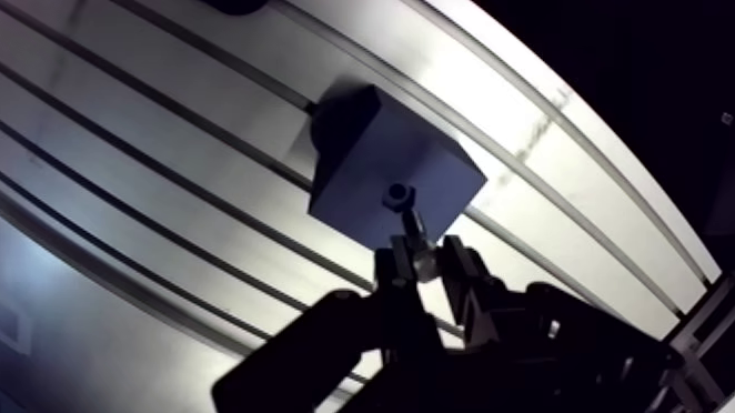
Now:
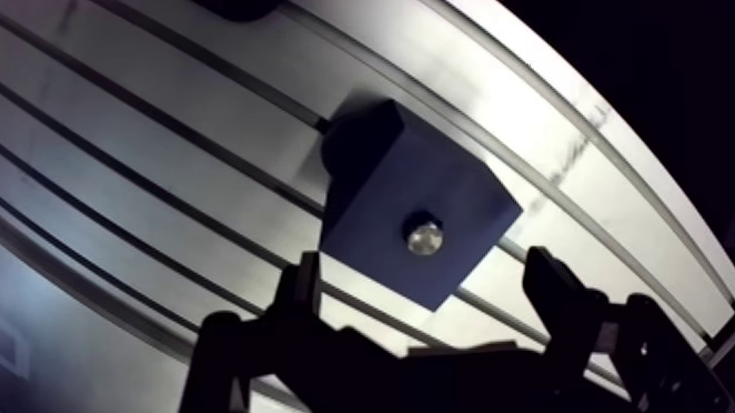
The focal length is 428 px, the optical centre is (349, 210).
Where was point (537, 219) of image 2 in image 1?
[505, 192]
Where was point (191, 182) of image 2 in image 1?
[191, 159]
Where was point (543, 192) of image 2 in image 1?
[511, 168]
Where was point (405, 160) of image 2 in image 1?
[382, 136]
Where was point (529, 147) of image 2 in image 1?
[497, 127]
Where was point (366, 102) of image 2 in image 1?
[350, 87]
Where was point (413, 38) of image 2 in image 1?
[391, 30]
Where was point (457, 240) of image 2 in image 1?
[430, 207]
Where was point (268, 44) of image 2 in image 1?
[262, 35]
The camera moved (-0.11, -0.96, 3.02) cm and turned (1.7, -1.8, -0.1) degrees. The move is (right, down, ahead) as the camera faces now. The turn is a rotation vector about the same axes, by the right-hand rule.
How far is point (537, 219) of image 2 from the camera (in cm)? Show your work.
In image 1: (505, 192)
Lens distortion: too large to triangulate
Estimated depth ~ 27.8 cm
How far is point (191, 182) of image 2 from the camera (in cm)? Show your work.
In image 1: (191, 159)
Lens distortion: too large to triangulate
Estimated depth ~ 27.2 cm
